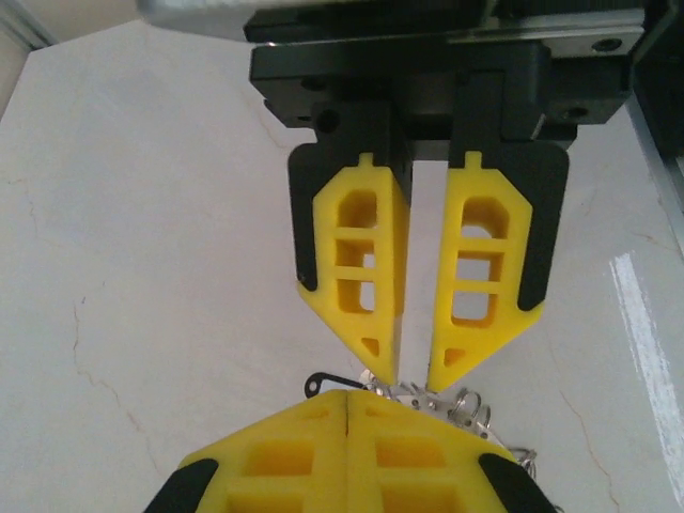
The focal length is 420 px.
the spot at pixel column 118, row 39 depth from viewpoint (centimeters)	55.5
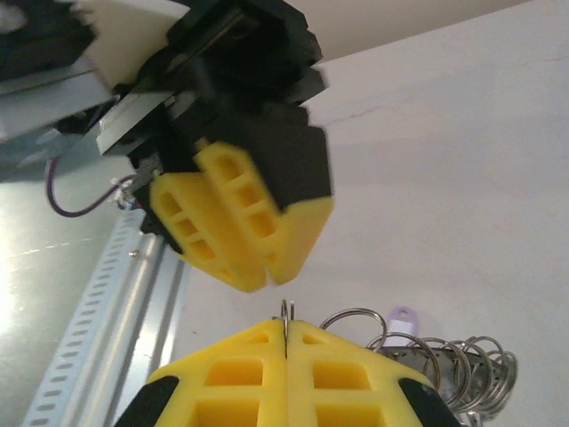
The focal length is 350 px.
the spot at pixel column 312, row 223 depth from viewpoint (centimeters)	13.3
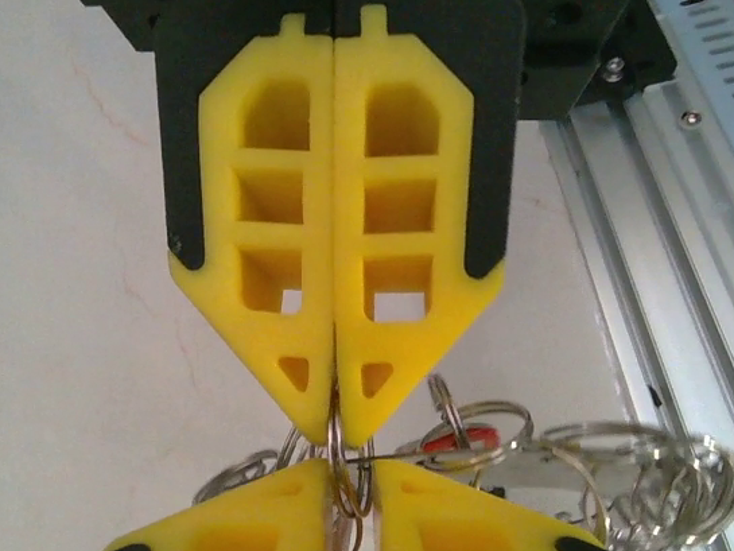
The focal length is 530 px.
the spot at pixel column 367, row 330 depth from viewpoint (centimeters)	8.1
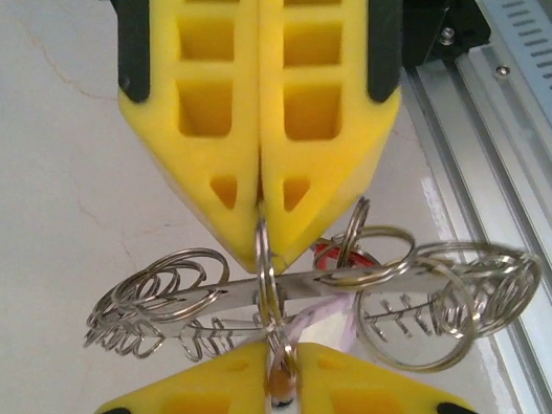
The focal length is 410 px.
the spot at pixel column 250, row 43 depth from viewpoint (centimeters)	7.4
